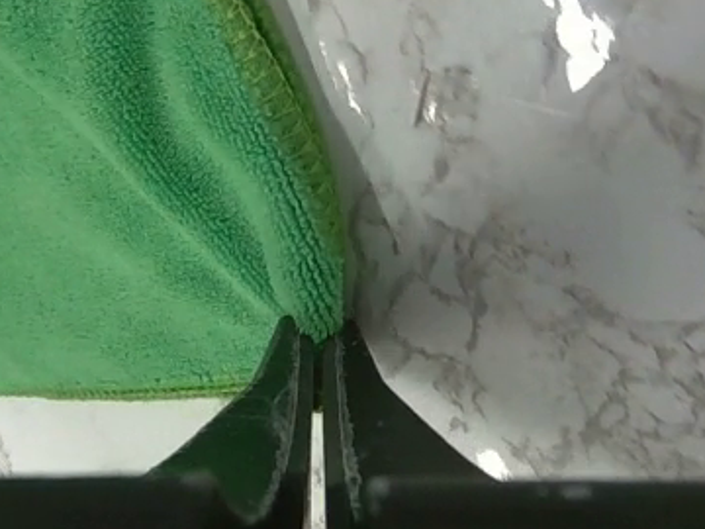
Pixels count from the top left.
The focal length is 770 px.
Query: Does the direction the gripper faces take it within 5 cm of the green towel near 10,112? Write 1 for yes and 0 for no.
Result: 0
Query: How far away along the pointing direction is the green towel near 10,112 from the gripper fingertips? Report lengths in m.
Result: 0.05 m
